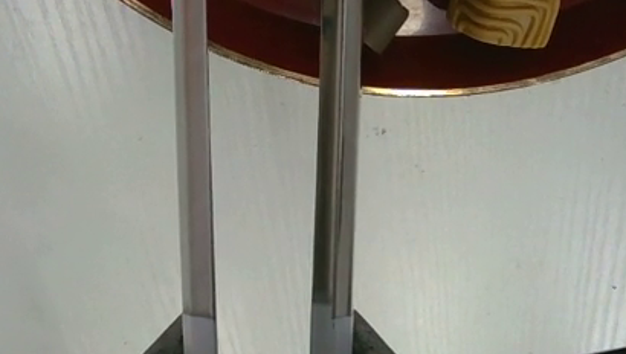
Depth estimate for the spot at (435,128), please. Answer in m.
About 0.244 m.

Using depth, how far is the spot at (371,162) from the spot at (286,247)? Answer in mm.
48 mm or so.

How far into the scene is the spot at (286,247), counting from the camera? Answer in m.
The spot at (286,247) sits about 0.261 m away.

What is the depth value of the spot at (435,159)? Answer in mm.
It's about 251 mm away.

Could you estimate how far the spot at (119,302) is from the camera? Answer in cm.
26.2 cm.

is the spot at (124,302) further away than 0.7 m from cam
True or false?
False

